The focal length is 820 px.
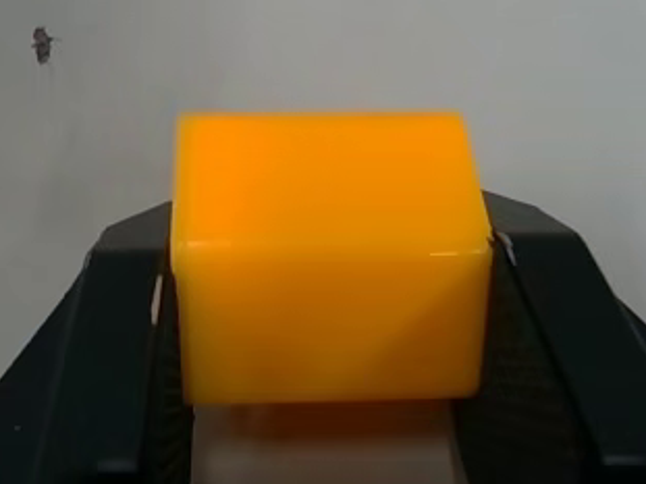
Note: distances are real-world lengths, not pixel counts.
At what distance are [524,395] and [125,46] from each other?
3.09 inches

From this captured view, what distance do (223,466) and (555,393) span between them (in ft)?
0.137

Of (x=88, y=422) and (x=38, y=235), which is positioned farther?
(x=38, y=235)

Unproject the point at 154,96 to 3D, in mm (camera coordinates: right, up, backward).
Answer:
(-24, 21, -114)

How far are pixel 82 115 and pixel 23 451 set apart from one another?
0.205ft

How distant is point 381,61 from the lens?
119 mm

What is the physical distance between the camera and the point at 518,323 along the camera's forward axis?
7.0 cm

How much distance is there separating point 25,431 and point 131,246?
1.9 cm

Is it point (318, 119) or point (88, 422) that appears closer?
point (88, 422)

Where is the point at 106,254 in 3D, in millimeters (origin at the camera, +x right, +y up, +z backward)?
(-19, -1, -70)

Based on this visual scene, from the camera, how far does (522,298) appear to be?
7.0 centimetres

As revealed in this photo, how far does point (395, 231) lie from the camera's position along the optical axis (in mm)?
75

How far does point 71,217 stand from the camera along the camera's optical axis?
0.102 meters

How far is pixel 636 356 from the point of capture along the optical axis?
0.223 ft

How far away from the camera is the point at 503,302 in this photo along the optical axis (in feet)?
0.240

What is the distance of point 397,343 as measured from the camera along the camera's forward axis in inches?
3.05

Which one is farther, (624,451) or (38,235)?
(38,235)

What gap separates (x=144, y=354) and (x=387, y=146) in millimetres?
34

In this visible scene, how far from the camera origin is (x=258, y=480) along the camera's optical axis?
92 mm

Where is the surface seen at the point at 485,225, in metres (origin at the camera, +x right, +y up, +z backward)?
(0.015, 0.002, -0.078)

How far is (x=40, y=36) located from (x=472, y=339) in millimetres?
80
